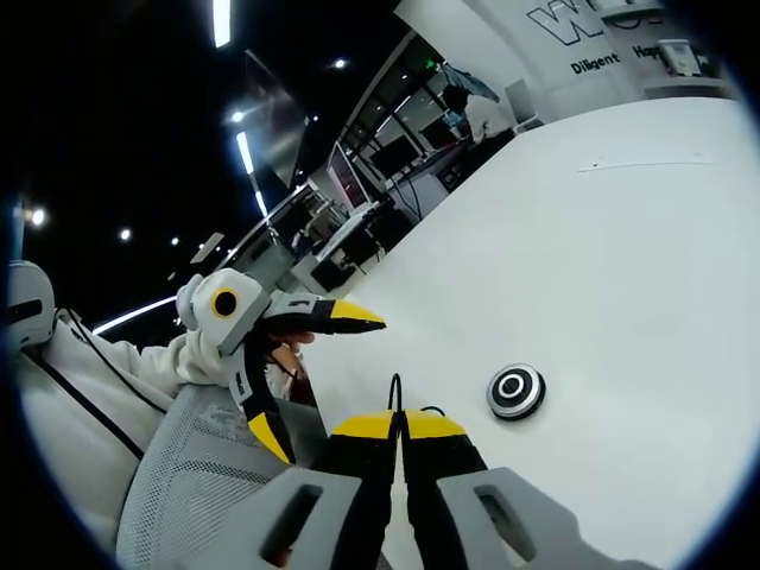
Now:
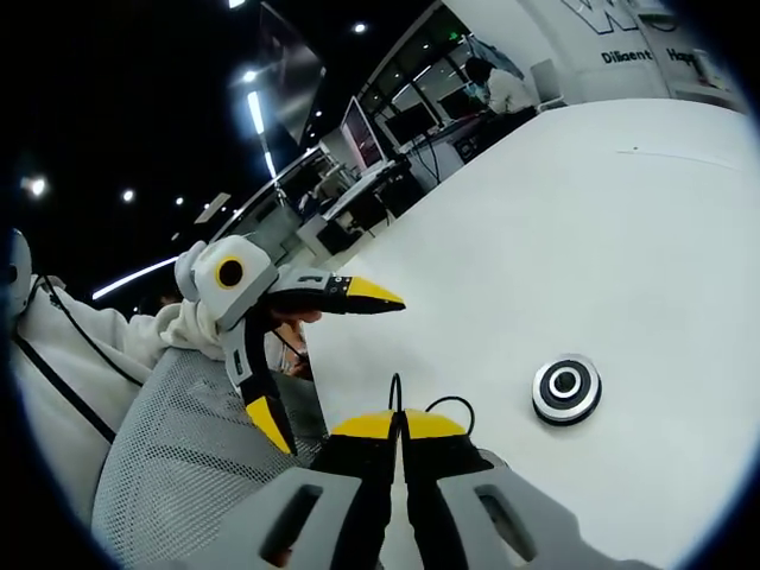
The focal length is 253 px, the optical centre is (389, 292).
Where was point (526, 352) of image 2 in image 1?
[486, 365]
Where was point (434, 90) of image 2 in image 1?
[415, 121]
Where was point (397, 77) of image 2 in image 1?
[378, 110]
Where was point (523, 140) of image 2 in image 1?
[496, 169]
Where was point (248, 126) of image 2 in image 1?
[239, 165]
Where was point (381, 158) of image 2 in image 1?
[366, 200]
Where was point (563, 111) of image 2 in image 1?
[537, 131]
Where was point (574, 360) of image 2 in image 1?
[518, 368]
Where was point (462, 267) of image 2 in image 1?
[437, 299]
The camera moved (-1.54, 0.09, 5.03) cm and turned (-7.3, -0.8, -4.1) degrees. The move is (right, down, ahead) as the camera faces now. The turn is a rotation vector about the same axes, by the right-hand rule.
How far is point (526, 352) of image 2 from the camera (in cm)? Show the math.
Match in image 1: (486, 365)
Lens distortion: too large to triangulate
Estimated depth ≈ 16.2 cm
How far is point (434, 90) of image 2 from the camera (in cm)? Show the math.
Match in image 1: (415, 121)
Lens distortion: too large to triangulate
Estimated depth ≈ 271.1 cm
